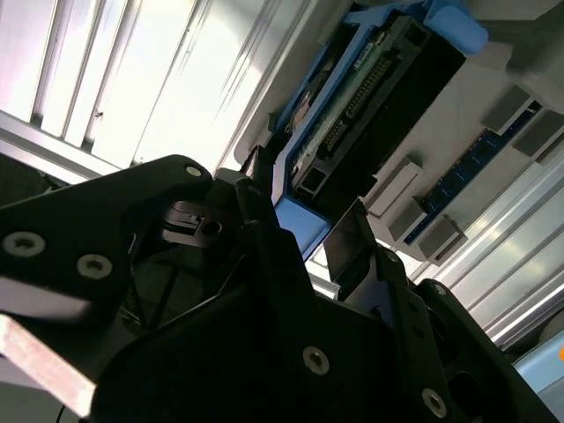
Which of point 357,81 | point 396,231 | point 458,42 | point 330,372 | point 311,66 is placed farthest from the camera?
point 396,231

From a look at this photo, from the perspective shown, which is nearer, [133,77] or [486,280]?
[133,77]

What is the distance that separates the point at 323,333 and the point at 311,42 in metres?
0.22

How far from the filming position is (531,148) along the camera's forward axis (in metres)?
0.25

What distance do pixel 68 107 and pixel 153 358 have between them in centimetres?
27.0

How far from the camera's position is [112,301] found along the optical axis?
6.3 centimetres

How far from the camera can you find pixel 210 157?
28.7 cm

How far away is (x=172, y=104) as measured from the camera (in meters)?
0.27

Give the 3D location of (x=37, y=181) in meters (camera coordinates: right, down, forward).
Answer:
(-0.844, -0.093, 1.199)

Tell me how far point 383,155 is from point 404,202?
7.34 inches

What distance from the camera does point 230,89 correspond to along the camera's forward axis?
259 millimetres

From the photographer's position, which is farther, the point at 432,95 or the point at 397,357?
the point at 432,95

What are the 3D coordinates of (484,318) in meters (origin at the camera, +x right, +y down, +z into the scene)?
(0.222, 0.120, 0.377)

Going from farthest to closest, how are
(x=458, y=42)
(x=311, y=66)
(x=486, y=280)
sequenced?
(x=486, y=280) > (x=311, y=66) > (x=458, y=42)

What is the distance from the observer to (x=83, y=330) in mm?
63

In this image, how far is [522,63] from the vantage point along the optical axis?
120 millimetres

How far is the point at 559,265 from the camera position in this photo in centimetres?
34.2

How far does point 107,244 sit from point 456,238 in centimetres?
28.7

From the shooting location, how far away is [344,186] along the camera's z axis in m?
0.13

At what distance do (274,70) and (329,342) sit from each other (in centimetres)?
22.2

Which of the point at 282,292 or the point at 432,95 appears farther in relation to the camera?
the point at 432,95

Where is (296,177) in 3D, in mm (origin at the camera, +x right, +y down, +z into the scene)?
(6, -11, 129)

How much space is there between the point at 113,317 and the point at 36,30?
0.867 ft
